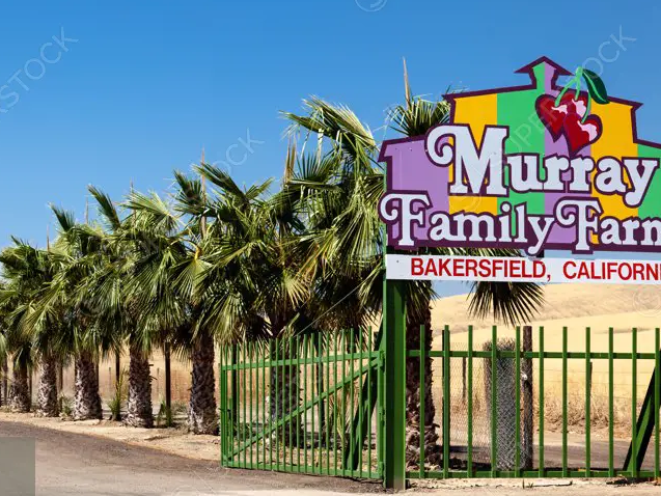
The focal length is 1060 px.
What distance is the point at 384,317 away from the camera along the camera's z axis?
14.9m

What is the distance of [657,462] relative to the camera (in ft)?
51.1

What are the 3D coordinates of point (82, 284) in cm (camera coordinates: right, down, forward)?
(-714, 106, 3007)

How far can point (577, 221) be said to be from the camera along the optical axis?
51.8 ft

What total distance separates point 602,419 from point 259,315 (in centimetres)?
1081

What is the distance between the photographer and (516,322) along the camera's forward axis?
16594mm

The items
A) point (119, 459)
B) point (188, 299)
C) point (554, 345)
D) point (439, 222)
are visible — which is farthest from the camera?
point (554, 345)

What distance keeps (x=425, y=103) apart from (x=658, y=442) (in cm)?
615

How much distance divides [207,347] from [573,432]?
32.0 feet

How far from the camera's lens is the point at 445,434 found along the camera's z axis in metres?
14.1

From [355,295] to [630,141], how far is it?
5.29 metres

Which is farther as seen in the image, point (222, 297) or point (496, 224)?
point (222, 297)

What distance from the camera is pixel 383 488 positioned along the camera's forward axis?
14.7 metres

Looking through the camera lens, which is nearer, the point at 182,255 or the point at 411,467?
the point at 411,467

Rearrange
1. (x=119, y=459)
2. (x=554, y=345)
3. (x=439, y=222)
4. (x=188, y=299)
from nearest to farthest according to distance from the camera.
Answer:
(x=439, y=222)
(x=119, y=459)
(x=188, y=299)
(x=554, y=345)

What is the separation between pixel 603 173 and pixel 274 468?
6.91m

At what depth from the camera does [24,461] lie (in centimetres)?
1971

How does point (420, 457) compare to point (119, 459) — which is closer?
point (420, 457)

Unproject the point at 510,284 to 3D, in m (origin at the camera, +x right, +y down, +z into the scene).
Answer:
(2.85, 0.59, 17.05)

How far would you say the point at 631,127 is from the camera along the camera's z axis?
16182 mm

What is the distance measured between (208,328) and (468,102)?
9.20 m

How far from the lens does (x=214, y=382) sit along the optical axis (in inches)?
1037

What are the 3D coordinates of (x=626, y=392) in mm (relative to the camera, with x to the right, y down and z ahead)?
(10635, 5220, 38889)
